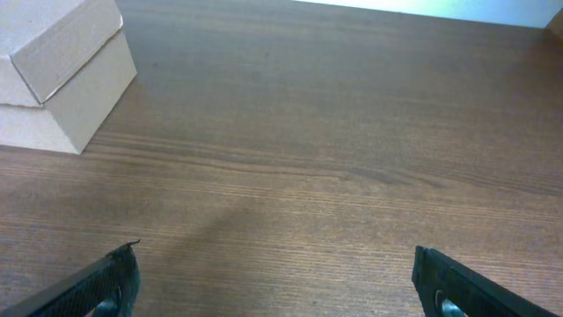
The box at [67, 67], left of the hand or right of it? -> left
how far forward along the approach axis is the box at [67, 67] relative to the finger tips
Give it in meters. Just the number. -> 0.166
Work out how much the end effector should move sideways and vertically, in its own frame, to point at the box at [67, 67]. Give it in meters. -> left by 0.173, up by 0.042
